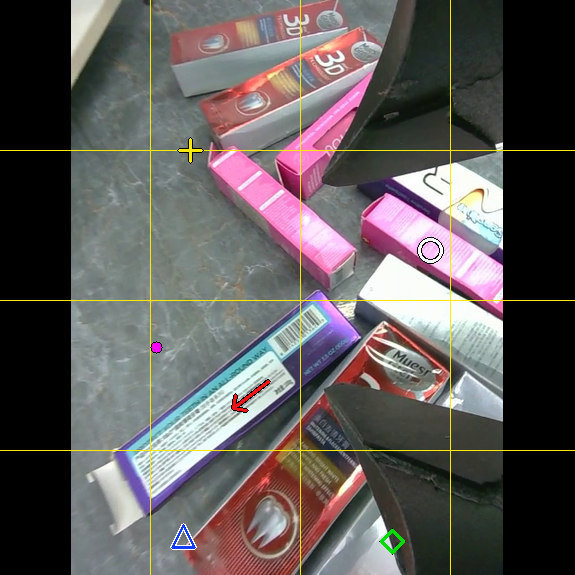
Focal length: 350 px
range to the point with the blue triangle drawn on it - 25.0 cm
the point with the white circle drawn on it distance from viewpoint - 26.7 cm
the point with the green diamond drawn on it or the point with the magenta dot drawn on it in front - the point with the green diamond drawn on it
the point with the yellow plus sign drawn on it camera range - 38.6 cm
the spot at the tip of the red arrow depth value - 24.1 cm
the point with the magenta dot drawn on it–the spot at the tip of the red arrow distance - 10.6 cm
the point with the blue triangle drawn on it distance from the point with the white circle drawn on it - 27.7 cm
